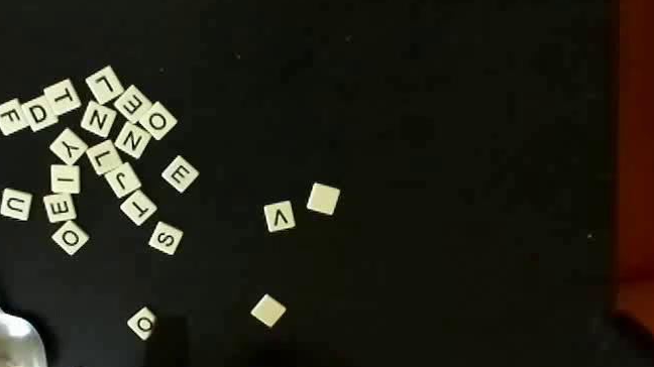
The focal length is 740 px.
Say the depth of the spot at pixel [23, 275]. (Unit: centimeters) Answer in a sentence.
It's 51.0 cm away.
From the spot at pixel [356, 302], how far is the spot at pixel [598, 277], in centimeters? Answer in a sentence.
It's about 17.4 cm.
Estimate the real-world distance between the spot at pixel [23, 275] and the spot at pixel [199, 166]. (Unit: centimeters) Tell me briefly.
Around 15.1 cm, point to point.
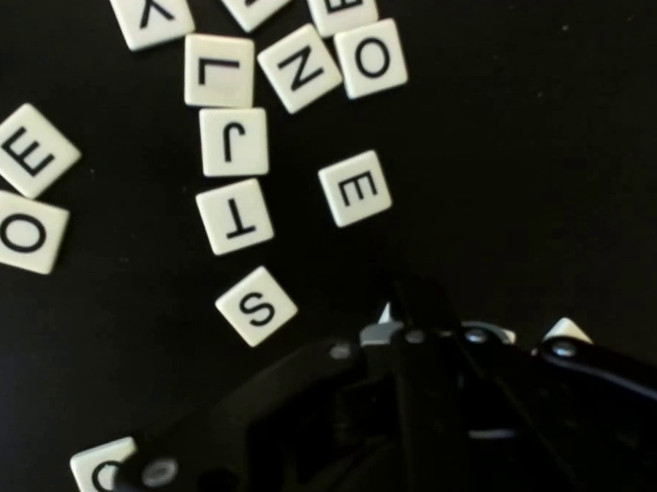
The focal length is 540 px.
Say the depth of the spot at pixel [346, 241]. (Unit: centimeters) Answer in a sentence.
It's 16.8 cm away.
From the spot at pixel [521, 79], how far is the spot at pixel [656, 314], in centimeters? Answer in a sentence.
It's about 10.4 cm.
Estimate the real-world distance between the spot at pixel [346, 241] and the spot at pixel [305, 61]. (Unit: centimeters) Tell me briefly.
Around 5.5 cm, point to point.
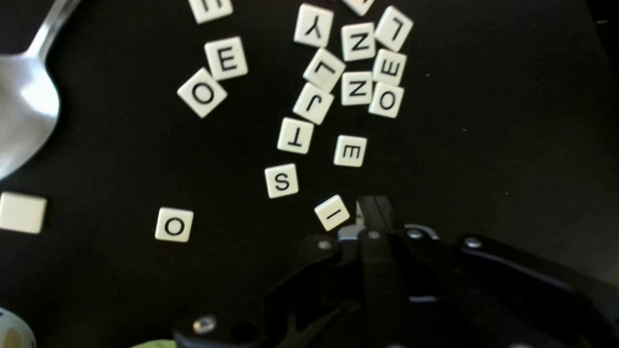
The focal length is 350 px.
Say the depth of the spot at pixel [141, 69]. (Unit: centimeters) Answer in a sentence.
It's 18.0 cm away.
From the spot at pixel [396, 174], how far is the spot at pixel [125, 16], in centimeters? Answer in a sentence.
It's about 18.1 cm.
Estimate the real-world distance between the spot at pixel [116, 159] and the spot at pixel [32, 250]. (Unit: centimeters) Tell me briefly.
Around 6.7 cm, point to point.
